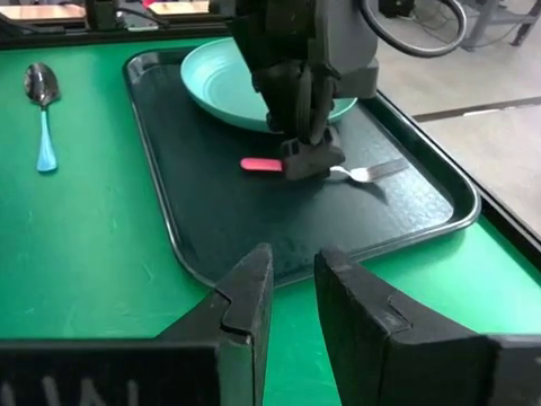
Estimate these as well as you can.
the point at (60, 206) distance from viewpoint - 37 centimeters
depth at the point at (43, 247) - 34 centimeters
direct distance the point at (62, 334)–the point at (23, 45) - 50 centimeters
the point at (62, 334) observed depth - 29 centimeters
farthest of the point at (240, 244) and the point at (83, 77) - the point at (83, 77)
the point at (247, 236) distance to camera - 37 centimeters
